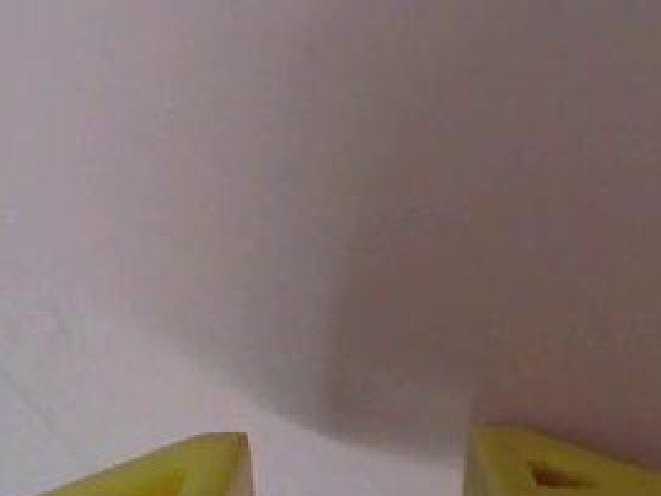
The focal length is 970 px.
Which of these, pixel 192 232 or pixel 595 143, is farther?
pixel 192 232

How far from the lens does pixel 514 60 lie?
0.264 ft

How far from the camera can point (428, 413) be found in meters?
0.10

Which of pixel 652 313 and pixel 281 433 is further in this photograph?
pixel 281 433

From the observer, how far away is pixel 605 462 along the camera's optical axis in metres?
0.08

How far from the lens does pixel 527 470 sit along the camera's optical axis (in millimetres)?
83

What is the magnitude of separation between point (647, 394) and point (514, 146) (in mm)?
25

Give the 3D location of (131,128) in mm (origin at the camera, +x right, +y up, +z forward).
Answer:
(-21, 13, 102)

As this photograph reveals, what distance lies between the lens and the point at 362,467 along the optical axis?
106 mm

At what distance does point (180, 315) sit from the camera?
10.9 cm

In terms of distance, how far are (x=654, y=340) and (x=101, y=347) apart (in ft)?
0.21

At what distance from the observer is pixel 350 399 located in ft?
0.34

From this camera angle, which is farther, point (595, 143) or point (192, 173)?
point (192, 173)

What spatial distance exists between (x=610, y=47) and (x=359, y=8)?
2.2cm

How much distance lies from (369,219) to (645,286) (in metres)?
0.03

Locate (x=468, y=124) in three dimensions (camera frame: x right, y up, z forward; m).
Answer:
(0.012, 0.011, 0.085)

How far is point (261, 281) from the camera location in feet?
0.34

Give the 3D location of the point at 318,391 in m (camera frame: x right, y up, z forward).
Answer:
(-0.001, -0.015, 0.105)

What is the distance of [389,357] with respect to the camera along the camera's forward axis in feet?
0.32

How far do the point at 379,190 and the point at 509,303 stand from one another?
0.02 meters
